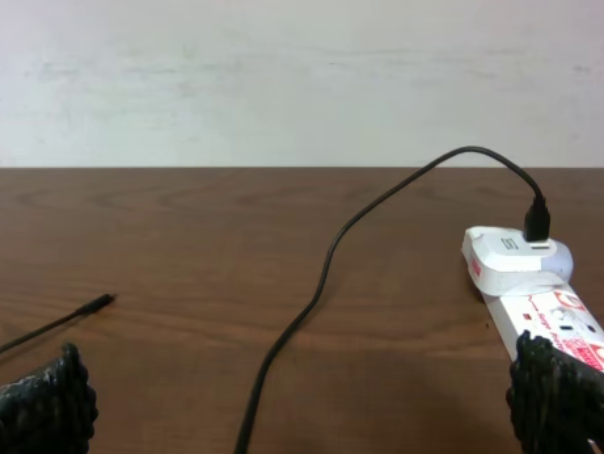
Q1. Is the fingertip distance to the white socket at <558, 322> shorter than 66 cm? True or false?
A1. true

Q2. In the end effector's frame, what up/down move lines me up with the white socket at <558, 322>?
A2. down: 10.9 cm

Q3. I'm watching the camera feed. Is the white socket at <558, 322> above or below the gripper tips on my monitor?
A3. above

